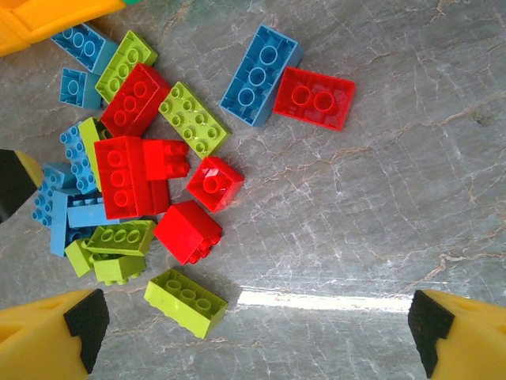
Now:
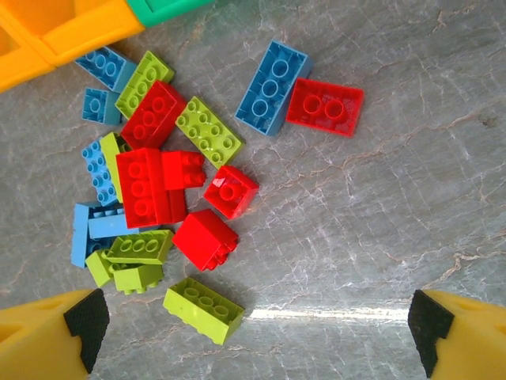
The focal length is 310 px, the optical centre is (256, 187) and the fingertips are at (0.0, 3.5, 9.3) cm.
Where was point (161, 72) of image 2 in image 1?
[144, 54]
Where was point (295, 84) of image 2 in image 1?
[283, 73]
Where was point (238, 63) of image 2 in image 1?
[225, 47]
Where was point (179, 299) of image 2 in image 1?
[160, 292]
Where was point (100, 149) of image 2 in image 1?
[78, 134]
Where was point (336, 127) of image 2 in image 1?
[326, 120]
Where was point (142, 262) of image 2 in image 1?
[123, 253]
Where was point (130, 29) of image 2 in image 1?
[109, 5]
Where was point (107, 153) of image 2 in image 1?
[86, 139]
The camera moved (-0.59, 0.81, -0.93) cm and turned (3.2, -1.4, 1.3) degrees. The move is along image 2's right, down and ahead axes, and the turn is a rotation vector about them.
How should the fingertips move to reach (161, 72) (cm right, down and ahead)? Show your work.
Match in image 1: (144, 54)
Lens distortion: small
Without the rotation = (144, 54) rotated by (-3.2, 1.4, -1.3) degrees = (152, 77)
Disparity in x = 152 - 161 = -9 px, too small to triangulate
Depth by eye ≈ 28.5 cm
Right of the camera = (x - centre x) · depth / focal length = (161 - 256) · 28.5 / 310 = -8.7 cm
Down from the camera = (y - centre y) · depth / focal length = (72 - 187) · 28.5 / 310 = -10.6 cm
From the fingertips = (right, down, depth) - fingertips = (-8.7, -10.6, 28.5) - (0.0, 3.5, 9.3) = (-8.7, -14.1, 19.2) cm
Between the fingers? no
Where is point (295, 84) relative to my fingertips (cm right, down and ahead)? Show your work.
Match in image 1: (283, 73)
Lens distortion: small
Without the rotation = (283, 73) rotated by (-3.2, 1.4, -1.3) degrees = (288, 91)
Disparity in x = 288 - 295 = -7 px, too small to triangulate
Depth by eye ≈ 22.1 cm
Right of the camera = (x - centre x) · depth / focal length = (295 - 256) · 22.1 / 310 = 2.8 cm
Down from the camera = (y - centre y) · depth / focal length = (84 - 187) · 22.1 / 310 = -7.3 cm
From the fingertips = (right, down, depth) - fingertips = (2.8, -7.3, 22.1) - (0.0, 3.5, 9.3) = (2.8, -10.8, 12.8) cm
Between the fingers? no
